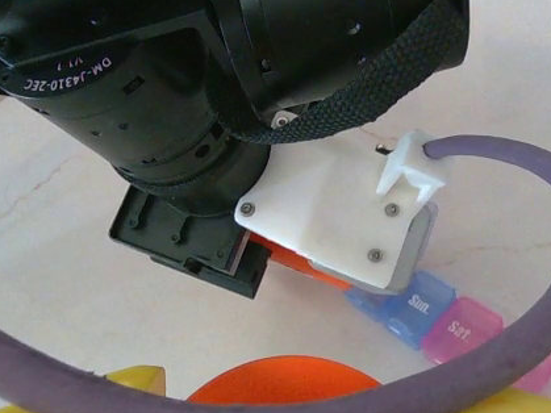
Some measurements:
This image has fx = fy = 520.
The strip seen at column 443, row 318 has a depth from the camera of 0.272 metres.
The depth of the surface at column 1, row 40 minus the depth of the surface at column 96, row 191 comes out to -0.332 metres.
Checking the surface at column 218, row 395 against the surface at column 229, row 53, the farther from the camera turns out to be the surface at column 229, row 53.
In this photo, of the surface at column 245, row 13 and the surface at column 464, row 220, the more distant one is the surface at column 464, row 220.
